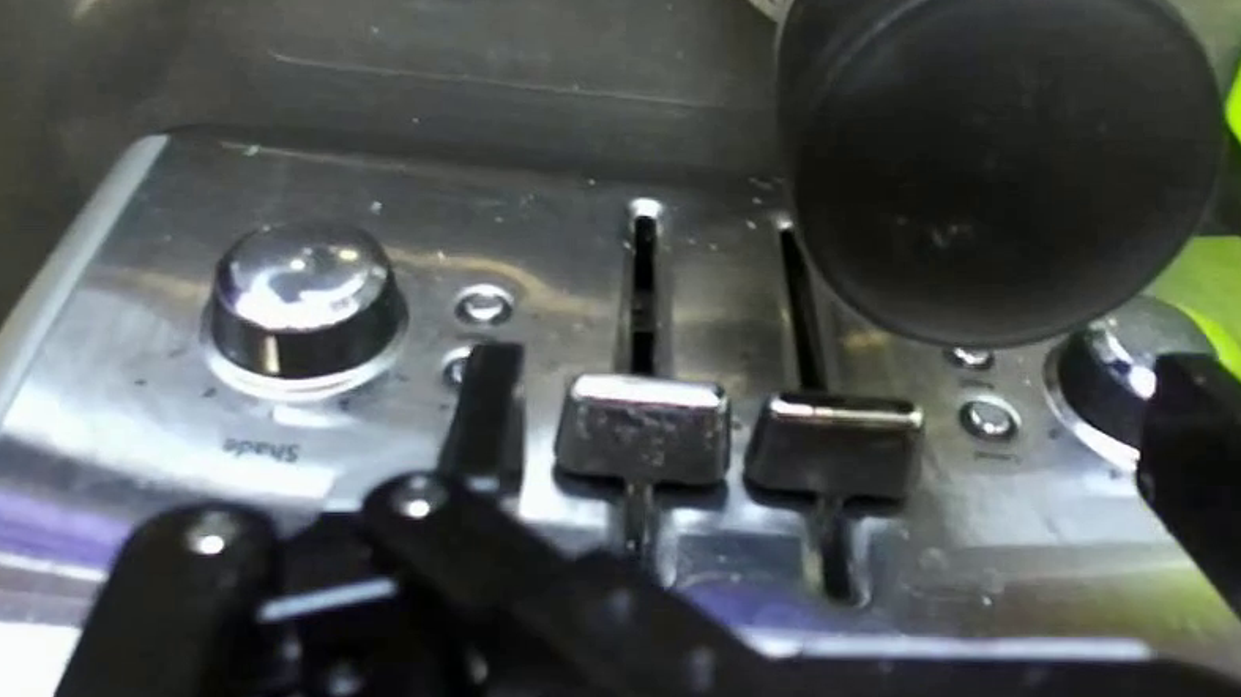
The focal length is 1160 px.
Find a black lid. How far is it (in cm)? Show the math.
Position in the image: (1000, 95)
Endpoints: (782, 132), (1221, 111)
Span in pixels = √((1221 - 782)² + (132 - 111)²) = 440 px
Physical span ≈ 5.5 cm
Distance = focal length × physical span / span in pixels = 1160 × 5.5 / 440 = 14.5 cm
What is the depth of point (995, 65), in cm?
14.3
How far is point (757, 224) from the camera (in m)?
0.270
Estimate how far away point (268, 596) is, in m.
0.102
